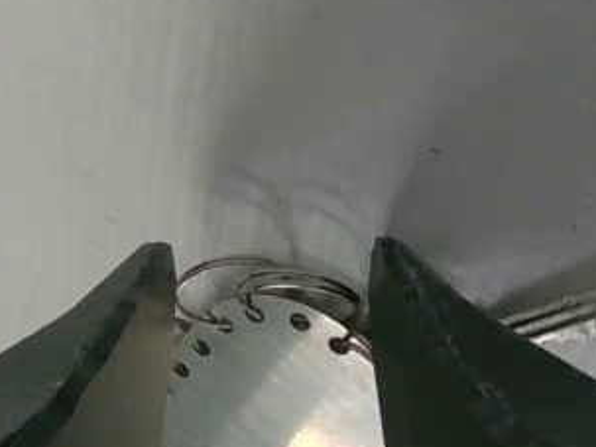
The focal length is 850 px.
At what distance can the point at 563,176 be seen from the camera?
131 mm

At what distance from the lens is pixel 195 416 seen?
7.83 inches

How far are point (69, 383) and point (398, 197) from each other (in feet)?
0.245

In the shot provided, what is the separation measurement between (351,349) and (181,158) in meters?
0.049

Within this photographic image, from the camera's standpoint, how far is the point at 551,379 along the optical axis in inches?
3.43

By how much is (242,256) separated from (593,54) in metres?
0.077

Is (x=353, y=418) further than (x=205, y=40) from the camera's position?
Yes

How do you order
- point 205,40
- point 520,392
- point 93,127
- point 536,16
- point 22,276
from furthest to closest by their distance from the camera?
point 22,276, point 93,127, point 205,40, point 536,16, point 520,392

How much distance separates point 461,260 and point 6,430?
9.3 cm

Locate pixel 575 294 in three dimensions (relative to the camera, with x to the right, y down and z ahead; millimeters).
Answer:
(45, 11, 142)

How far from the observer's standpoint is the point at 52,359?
93 mm

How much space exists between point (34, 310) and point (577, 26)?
14.2 centimetres

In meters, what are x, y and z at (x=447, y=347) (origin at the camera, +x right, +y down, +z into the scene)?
(0.016, 0.014, 0.095)

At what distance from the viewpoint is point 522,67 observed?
12.5 cm

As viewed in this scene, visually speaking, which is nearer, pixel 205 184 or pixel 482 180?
pixel 482 180

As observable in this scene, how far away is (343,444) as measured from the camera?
7.22 inches

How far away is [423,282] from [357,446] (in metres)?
0.074

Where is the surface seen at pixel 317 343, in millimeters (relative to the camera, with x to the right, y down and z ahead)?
(4, 23, 171)

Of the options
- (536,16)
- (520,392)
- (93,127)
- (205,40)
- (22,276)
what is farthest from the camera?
(22,276)

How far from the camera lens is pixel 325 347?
0.170 metres

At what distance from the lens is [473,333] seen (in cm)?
9.9

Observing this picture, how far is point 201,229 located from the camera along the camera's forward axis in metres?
0.168

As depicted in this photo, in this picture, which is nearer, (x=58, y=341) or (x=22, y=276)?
(x=58, y=341)
